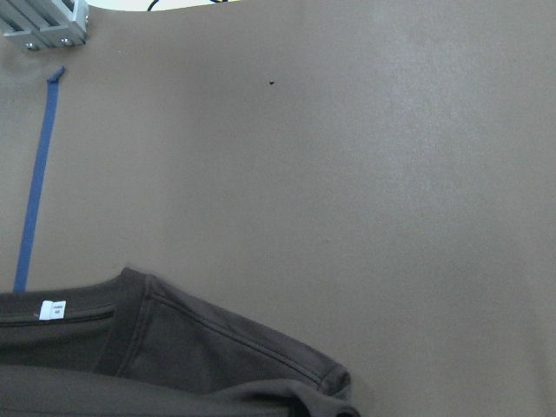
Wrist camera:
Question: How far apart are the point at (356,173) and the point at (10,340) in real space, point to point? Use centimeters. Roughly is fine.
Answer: ~27 cm

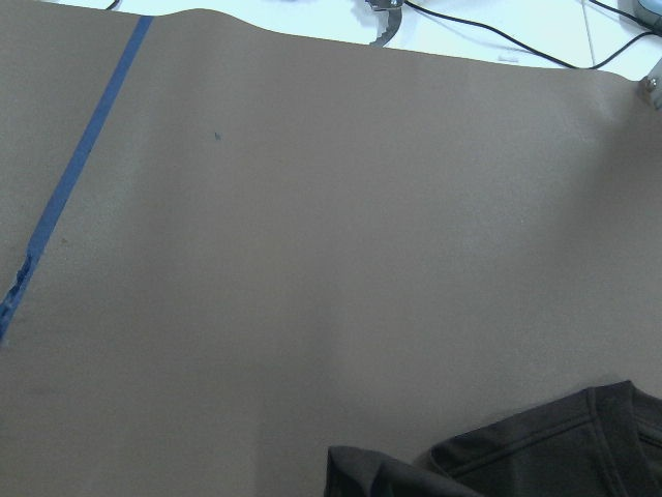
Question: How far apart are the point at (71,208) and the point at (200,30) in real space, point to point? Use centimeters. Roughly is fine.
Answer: ~16 cm

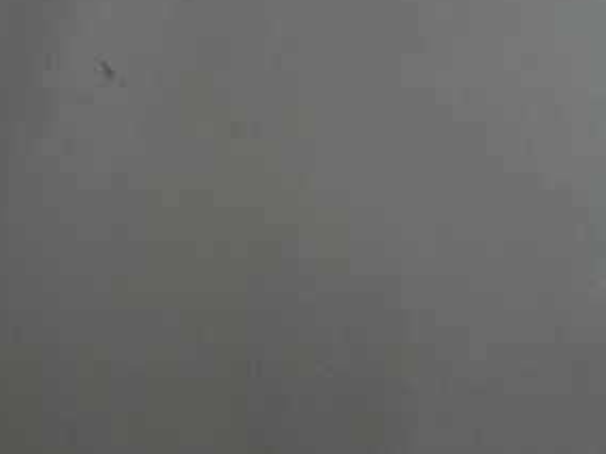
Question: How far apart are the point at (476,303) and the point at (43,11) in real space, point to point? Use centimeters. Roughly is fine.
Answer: ~17 cm

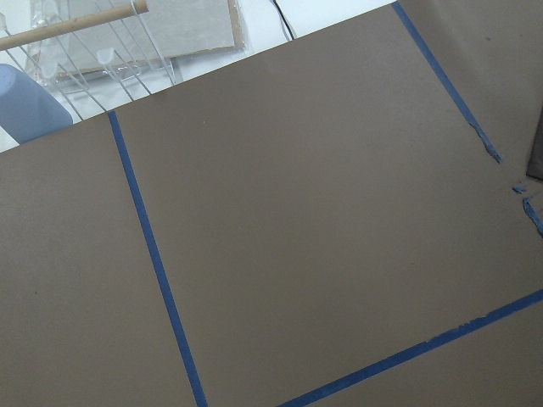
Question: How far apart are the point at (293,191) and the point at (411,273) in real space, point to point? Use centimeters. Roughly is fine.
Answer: ~16 cm

